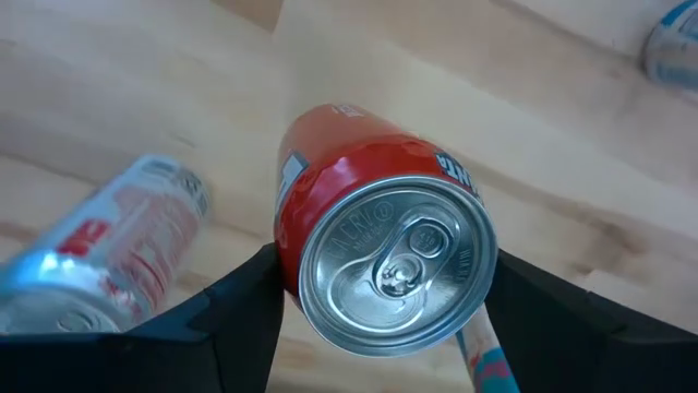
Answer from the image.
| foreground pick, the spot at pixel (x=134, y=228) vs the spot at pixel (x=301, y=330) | the spot at pixel (x=134, y=228) |
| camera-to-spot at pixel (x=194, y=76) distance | 8.6 inches |
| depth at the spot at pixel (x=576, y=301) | 2.8 inches |
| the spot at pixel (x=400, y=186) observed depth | 3.3 inches |
